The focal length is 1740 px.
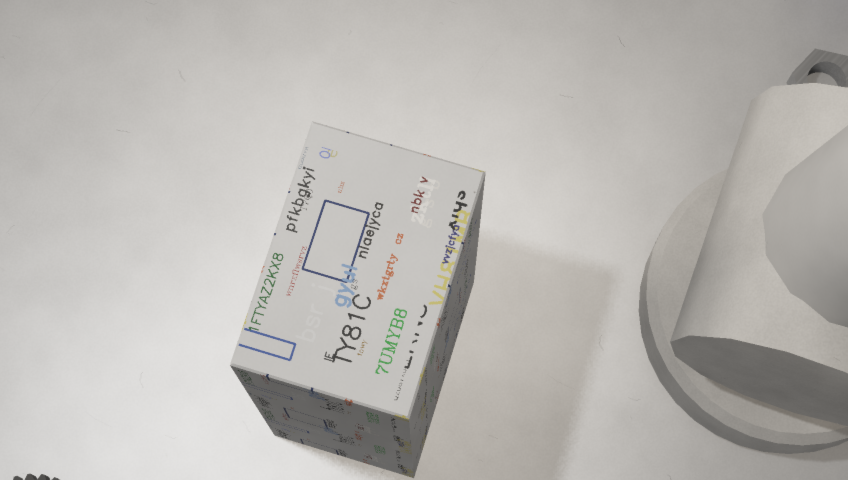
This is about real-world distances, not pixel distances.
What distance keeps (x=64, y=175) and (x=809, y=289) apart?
13.12 inches

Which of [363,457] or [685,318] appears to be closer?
[685,318]

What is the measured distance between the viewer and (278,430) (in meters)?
0.697

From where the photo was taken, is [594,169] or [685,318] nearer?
[685,318]

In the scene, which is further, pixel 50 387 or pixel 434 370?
pixel 50 387

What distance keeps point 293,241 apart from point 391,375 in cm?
5.5

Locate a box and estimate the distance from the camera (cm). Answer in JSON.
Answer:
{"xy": [361, 298], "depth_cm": 56.4}

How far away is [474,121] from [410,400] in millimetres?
224

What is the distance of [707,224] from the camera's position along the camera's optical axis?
0.706 metres

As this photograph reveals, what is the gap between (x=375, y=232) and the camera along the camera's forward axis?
570mm

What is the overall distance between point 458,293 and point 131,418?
6.71 inches

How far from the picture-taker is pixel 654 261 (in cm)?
70.5

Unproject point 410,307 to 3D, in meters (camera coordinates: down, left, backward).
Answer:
(0.022, 0.004, -0.564)

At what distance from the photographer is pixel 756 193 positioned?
61.8 centimetres

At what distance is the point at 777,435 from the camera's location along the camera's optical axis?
68.6 centimetres

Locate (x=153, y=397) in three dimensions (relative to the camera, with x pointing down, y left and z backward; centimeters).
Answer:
(6.6, 11.3, -72.5)

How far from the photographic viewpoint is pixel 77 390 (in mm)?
726

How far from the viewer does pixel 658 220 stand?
0.743 meters
